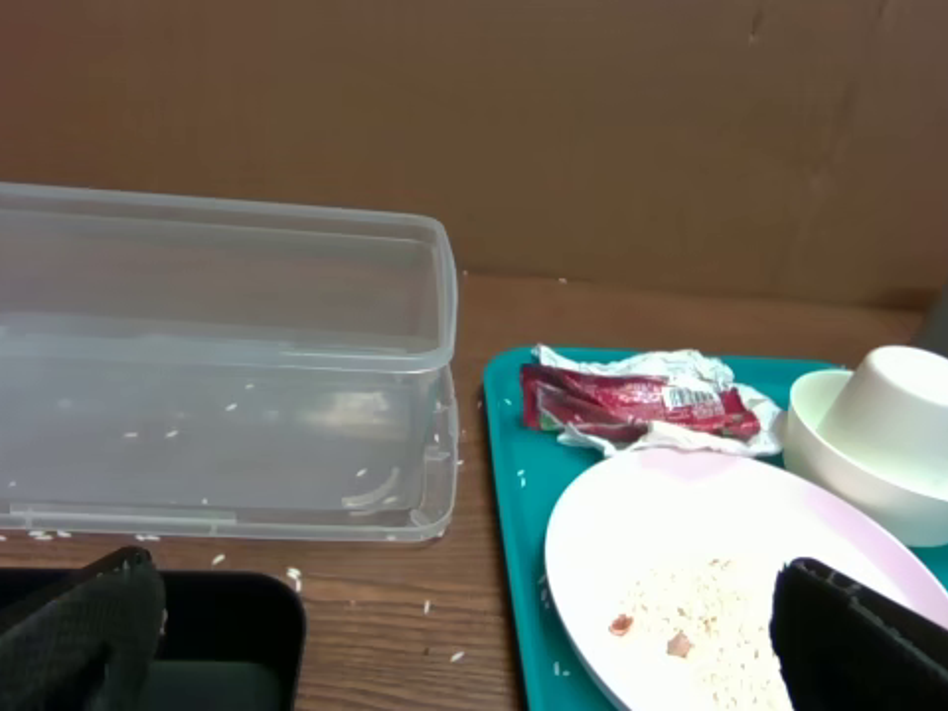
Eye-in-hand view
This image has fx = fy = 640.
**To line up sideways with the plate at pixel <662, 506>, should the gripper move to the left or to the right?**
right

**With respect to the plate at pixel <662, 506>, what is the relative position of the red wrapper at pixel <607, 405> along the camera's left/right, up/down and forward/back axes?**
2.1 centimeters to the left, 5.0 centimeters up, 4.0 centimeters forward

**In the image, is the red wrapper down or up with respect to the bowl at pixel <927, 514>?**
up

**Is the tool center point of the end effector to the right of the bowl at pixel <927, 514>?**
no

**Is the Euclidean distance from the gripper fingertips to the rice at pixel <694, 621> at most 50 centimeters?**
yes

